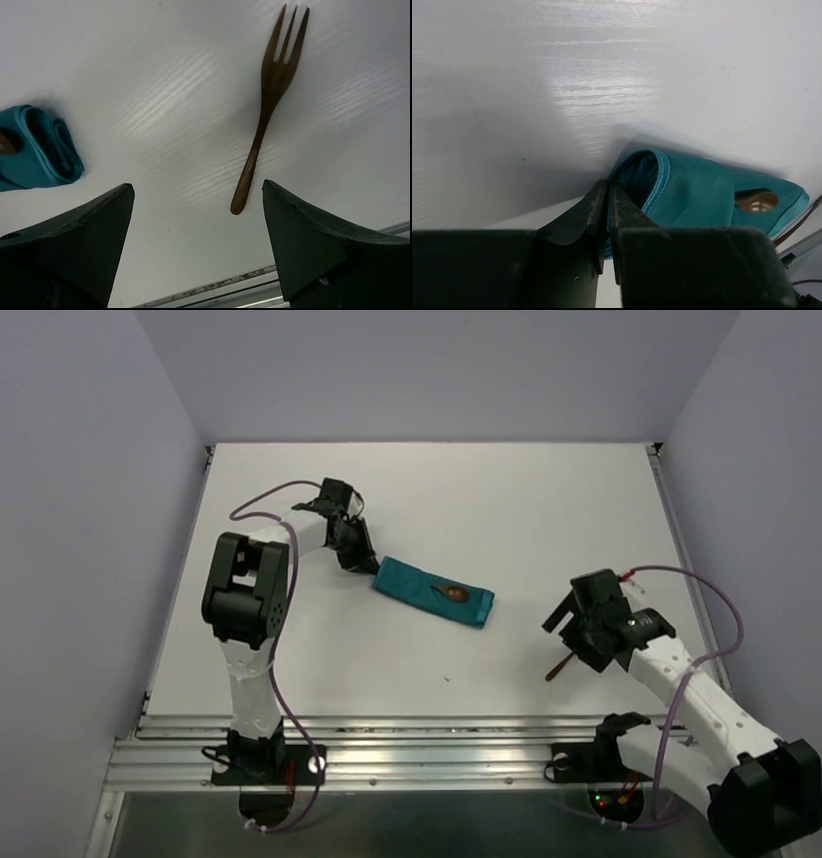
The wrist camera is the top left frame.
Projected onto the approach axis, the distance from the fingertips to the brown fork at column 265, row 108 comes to seven centimetres.
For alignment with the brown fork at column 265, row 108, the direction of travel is right.
